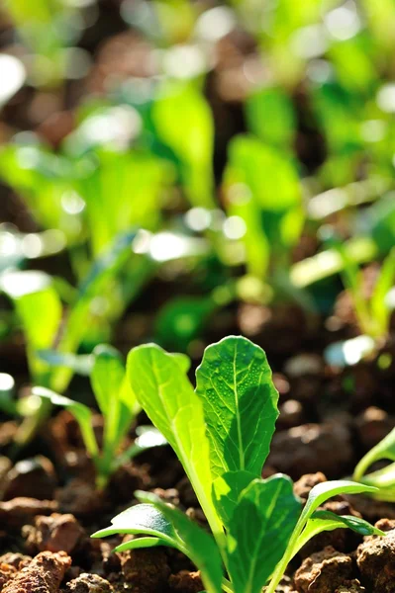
1. Estimate how far from the lens the small sprout seen at (111, 412) is. Reply in plain English.
The camera depth at the small sprout seen at (111, 412) is 42.8 centimetres.
2. How far off is the young plant seen at (224, 468) from whoever took this picture? Reply in plain English.
Seen from the camera, the young plant seen at (224, 468) lies at a depth of 38.1 centimetres.
3. the depth at the rock in soil seen at (312, 450)? Reply in plain English.
The range from the camera to the rock in soil seen at (312, 450) is 43.0 centimetres.
